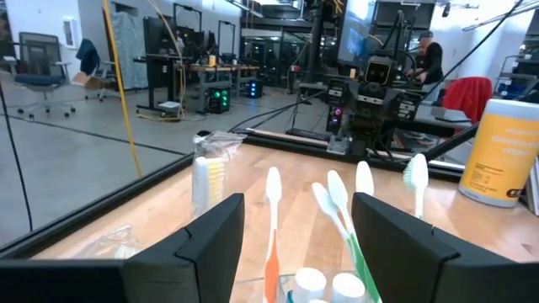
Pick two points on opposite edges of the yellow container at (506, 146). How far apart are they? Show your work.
Actual span ≈ 21.1 cm
Edge pixels: (487, 203), (521, 102)
Span in pixels = √((521 − 487)² + (203 − 102)²) = 107 px
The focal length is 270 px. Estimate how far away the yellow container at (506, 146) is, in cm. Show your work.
Distance from the camera = focal length × actual span / span in pixels = 270 × 21.1 / 107 = 53.2 cm
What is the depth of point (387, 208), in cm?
8.9
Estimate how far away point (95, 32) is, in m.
5.226
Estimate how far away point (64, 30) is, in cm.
490.4
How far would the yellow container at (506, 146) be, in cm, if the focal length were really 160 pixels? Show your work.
Distance from the camera = focal length × actual span / span in pixels = 160 × 21.1 / 107 = 31.6 cm
